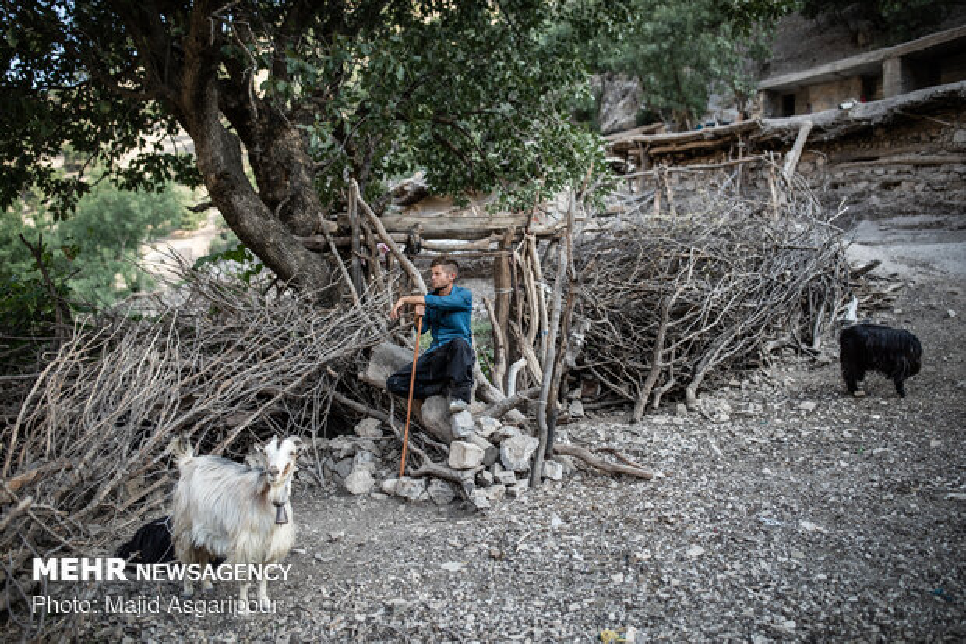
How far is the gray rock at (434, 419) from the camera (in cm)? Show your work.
Opposite edges: (435, 395), (447, 443)
Actual size ≈ 36.1 cm
Apparent size = √((447 - 435)² + (443 - 395)²) = 49 px
Focal length ≈ 650 px
Distance = focal length · actual size / apparent size = 650 · 36.1 / 49 = 478.9 cm
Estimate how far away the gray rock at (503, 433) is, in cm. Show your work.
Opposite edges: (489, 440), (519, 428)
Actual size ≈ 22.6 cm
Apparent size = √((519 - 489)² + (440 - 428)²) = 32 px
Distance = focal length · actual size / apparent size = 650 · 22.6 / 32 = 459.1 cm
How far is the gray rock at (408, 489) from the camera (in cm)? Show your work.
Opposite edges: (395, 489), (426, 489)
Actual size ≈ 21.0 cm
Apparent size = 426 - 395 = 31 px
Distance = focal length · actual size / apparent size = 650 · 21.0 / 31 = 440.3 cm
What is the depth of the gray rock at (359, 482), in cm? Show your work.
Opposite edges: (344, 481), (376, 481)
Actual size ≈ 22.4 cm
Apparent size = 376 - 344 = 32 px
Distance = focal length · actual size / apparent size = 650 · 22.4 / 32 = 455.0 cm
